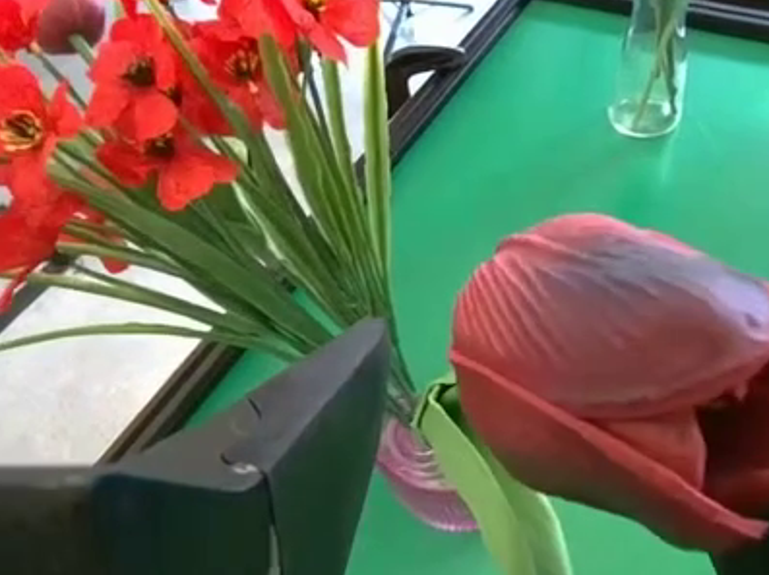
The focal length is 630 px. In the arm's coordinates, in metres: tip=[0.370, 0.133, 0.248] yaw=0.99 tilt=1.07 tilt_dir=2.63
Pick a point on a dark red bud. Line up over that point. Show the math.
Dark red bud: at (655, 392)
Spot straight below the gripper: below the picture
Gap right in the picture ≈ 0.014 m
Gap up in the picture ≈ -0.028 m (measured parallel to the ground, though from here the point appears above the landing spot)
Picture right, in the arm's axes = (cos(yaw), sin(yaw)) = (cos(0.99), sin(0.99)) = (0.549, 0.836)
Picture up, in the arm's axes = (-sin(yaw), cos(yaw)) = (-0.836, 0.549)
Move = gap right · picture right + gap up · picture up = 0.014 · (0.549, 0.836) + (-0.028) · (-0.836, 0.549) = (0.031, -0.004) m
Goal = tip + move = (0.370, 0.133) + (0.031, -0.004) = (0.401, 0.129) m
Length of the move = √(0.031² + (-0.004)²) = 0.031 m
Lined up already (within 0.02 m)? 0.031 ≥ 0.02, so no
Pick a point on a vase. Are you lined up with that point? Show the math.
Vase: at (421, 479)
Spot straight below the gripper: below the picture
Gap right in the picture ≈ -0.053 m
Gap up in the picture ≈ 0.046 m
Picture right, in the arm's axes = (cos(yaw), sin(yaw)) = (cos(0.99), sin(0.99)) = (0.549, 0.836)
Picture up, in the arm's axes = (-sin(yaw), cos(yaw)) = (-0.836, 0.549)
Move = gap right · picture right + gap up · picture up = -0.053 · (0.549, 0.836) + 0.046 · (-0.836, 0.549) = (-0.068, -0.019) m
Goal = tip + move = (0.370, 0.133) + (-0.068, -0.019) = (0.302, 0.114) m
Length of the move = √((-0.068)² + (-0.019)²) = 0.071 m
Lined up (within 0.02 m)? 0.071 ≥ 0.02, so no
